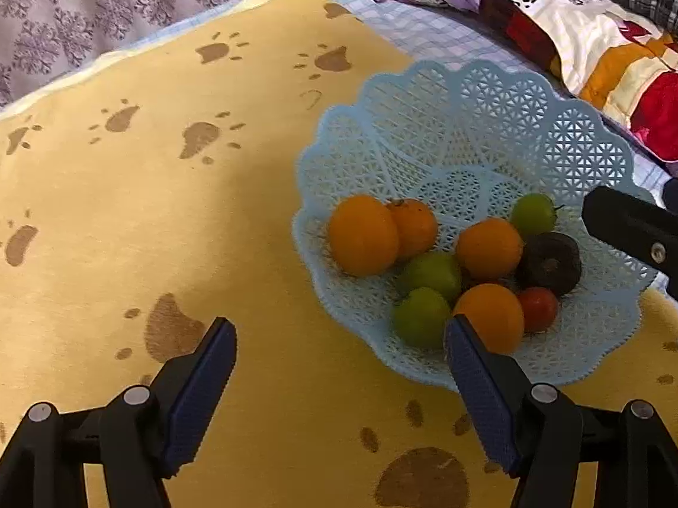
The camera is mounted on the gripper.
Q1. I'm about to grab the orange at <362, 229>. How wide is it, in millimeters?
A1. Roughly 35 millimeters.

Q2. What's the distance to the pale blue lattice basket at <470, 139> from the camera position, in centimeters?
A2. Somewhere near 25.1 centimeters.

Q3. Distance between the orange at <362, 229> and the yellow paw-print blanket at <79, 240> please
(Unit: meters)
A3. I'd say 0.216 meters.

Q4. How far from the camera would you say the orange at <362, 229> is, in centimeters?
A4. It's 17.7 centimeters away.

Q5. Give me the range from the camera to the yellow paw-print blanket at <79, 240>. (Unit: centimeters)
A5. 22.7 centimeters from the camera.

